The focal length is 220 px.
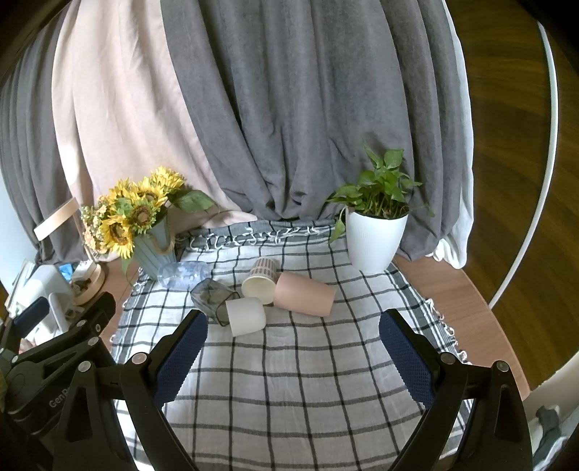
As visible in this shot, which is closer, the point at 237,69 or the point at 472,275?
the point at 237,69

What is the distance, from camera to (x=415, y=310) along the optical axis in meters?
0.394

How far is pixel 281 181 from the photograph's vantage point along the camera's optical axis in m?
0.560

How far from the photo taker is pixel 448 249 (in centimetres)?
49.9

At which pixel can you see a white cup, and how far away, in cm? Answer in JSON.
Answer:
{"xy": [246, 316], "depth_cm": 36.2}

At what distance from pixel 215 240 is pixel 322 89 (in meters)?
0.505

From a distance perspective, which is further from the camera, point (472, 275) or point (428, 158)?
point (472, 275)

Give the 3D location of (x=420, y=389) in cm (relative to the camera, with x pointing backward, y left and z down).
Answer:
(-6.2, -5.0, 5.4)

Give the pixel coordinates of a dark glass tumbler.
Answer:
(211,298)

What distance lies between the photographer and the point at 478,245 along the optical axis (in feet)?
1.353

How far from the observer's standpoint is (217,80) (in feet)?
1.183

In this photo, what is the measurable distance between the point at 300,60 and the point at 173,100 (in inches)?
13.63

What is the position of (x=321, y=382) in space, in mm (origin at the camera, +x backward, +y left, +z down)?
(-307, -48, 213)

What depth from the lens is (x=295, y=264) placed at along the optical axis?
1.793ft

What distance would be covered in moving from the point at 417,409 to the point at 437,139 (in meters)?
0.492

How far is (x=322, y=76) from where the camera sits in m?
0.415

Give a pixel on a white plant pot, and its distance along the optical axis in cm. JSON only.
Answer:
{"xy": [375, 241], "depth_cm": 43.6}

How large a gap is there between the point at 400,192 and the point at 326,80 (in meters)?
0.331

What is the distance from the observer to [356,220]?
1.407ft

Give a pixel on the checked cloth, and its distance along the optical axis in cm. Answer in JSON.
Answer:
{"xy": [290, 380], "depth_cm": 31.3}

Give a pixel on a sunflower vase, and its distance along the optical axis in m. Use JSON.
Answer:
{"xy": [154, 250], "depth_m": 0.461}

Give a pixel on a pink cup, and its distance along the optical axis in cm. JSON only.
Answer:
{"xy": [304, 294], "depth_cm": 39.5}

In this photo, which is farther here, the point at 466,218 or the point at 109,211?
the point at 466,218
